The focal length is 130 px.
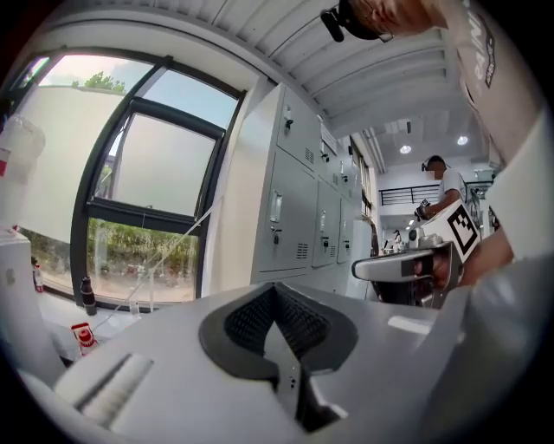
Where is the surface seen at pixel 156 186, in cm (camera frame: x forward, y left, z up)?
(72.7, 85.6, 24.4)

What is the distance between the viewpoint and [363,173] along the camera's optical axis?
15.575 ft

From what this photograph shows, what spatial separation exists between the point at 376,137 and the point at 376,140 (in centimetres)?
31.2

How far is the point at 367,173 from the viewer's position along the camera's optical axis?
5.238m

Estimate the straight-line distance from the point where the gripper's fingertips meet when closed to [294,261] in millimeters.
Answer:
406

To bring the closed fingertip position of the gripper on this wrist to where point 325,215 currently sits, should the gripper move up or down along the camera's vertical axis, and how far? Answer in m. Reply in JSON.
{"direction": "up", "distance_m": 0.082}

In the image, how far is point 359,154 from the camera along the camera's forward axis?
4.701 m

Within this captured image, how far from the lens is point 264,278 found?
0.400 metres

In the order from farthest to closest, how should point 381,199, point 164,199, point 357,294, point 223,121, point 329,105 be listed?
1. point 381,199
2. point 329,105
3. point 223,121
4. point 357,294
5. point 164,199

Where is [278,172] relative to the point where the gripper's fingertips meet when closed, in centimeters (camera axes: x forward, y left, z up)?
(34.0, 0.1, 22.8)

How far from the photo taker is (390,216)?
5041mm

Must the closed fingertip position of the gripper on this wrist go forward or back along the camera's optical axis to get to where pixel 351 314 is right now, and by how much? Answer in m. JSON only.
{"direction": "back", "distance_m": 0.061}

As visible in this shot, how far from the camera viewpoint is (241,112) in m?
0.957

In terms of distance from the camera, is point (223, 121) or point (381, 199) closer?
point (223, 121)

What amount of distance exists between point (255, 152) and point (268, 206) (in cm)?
25.7

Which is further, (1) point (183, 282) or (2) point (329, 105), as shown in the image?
(2) point (329, 105)

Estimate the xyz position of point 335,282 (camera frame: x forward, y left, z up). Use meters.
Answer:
(0.759, -0.381, -0.395)

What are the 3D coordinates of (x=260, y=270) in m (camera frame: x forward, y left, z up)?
(0.390, 0.050, -0.155)

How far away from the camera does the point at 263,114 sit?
1.775 ft

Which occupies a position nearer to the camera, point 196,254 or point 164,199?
point 164,199

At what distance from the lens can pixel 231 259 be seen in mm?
483

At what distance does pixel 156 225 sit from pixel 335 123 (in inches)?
96.58

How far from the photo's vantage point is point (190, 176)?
886 millimetres

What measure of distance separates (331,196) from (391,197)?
22.817 feet

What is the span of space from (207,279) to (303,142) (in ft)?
3.179

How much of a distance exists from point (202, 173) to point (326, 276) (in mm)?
1153

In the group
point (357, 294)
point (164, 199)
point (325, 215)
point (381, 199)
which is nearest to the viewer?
point (325, 215)
